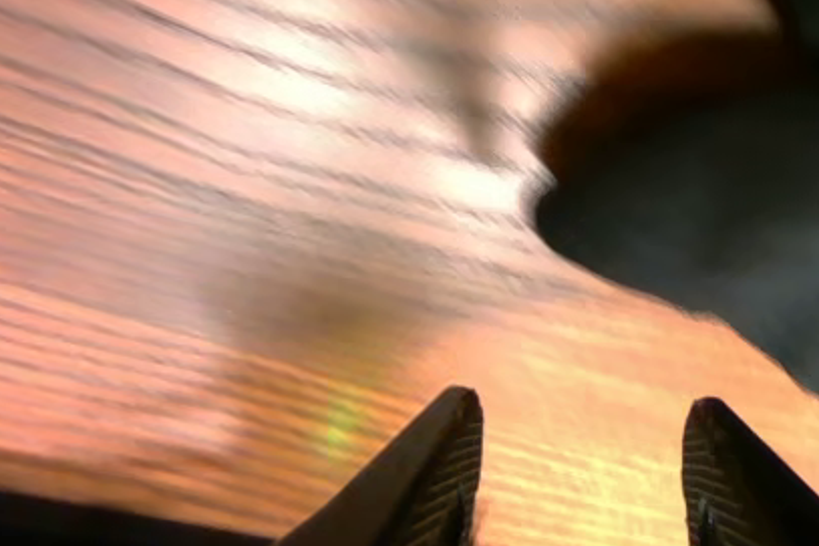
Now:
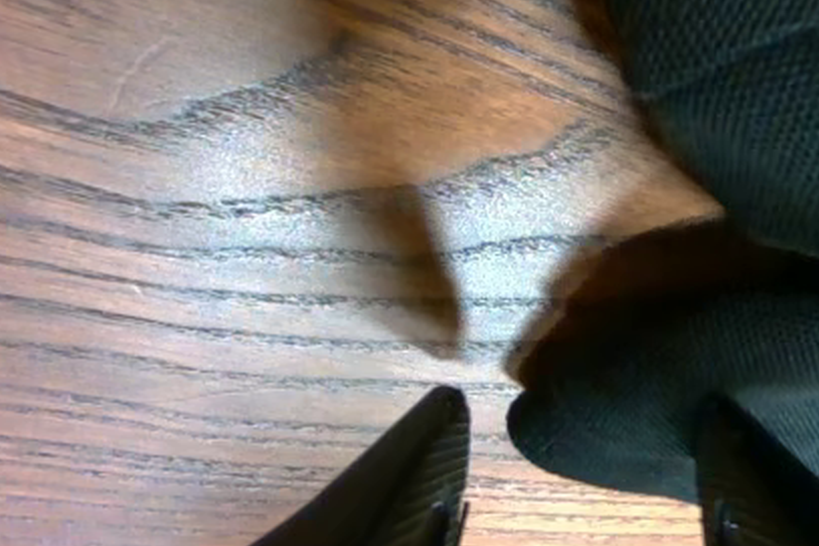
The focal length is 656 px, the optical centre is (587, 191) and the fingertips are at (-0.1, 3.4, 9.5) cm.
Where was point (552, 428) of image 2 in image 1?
[586, 229]
